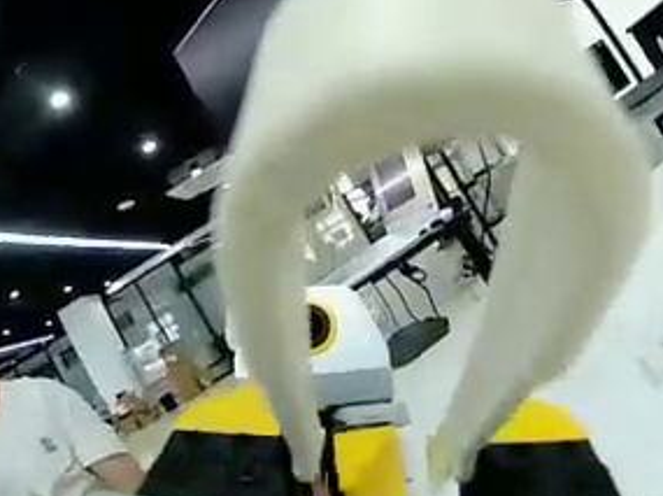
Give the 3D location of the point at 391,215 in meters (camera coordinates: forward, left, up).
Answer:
(1.018, -0.126, 0.067)

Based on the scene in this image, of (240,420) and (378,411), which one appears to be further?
(378,411)

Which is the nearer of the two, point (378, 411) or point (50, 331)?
point (378, 411)

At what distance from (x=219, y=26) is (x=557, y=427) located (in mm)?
1052

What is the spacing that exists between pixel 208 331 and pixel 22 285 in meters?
2.441

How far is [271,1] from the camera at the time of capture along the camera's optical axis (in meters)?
0.868

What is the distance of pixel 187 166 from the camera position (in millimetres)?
5051

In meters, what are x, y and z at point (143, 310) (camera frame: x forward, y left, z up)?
(5.181, 2.095, -0.752)

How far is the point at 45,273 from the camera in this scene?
5.134 m

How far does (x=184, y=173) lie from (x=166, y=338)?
1.841m

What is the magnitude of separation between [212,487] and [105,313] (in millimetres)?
5768

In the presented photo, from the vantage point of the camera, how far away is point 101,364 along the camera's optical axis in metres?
5.137

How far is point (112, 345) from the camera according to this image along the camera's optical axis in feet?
16.915

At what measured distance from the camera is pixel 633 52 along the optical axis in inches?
133.02

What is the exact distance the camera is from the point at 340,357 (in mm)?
240

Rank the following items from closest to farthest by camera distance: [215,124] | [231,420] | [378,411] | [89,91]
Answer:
[231,420], [378,411], [215,124], [89,91]

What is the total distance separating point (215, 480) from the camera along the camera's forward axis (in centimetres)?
7.2

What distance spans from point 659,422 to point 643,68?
432.4 cm

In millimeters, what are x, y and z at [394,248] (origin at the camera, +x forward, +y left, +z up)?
(832, -107, -1)

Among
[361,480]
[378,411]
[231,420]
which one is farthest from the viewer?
[378,411]

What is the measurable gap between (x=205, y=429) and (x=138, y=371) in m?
5.672

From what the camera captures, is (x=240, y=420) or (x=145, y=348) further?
(x=145, y=348)

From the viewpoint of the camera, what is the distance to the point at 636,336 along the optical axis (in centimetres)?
30.7
